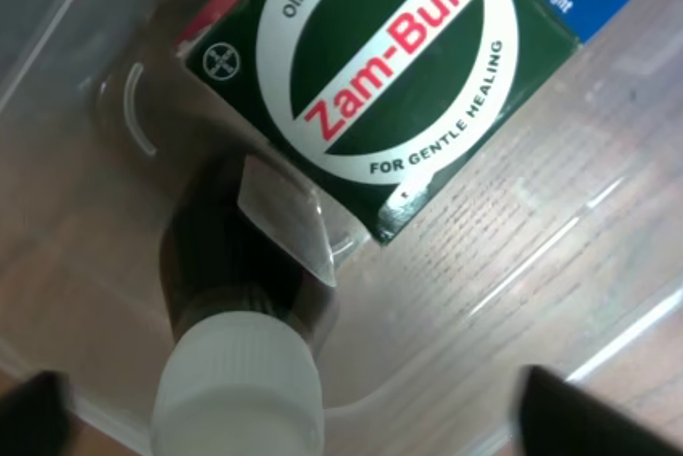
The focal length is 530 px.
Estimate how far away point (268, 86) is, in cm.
11.2
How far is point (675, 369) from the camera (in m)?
0.223
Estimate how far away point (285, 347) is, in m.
0.093
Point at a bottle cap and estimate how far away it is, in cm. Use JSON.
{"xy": [237, 437], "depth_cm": 8.5}
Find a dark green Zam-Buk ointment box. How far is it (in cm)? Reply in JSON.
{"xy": [384, 41], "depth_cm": 10.8}
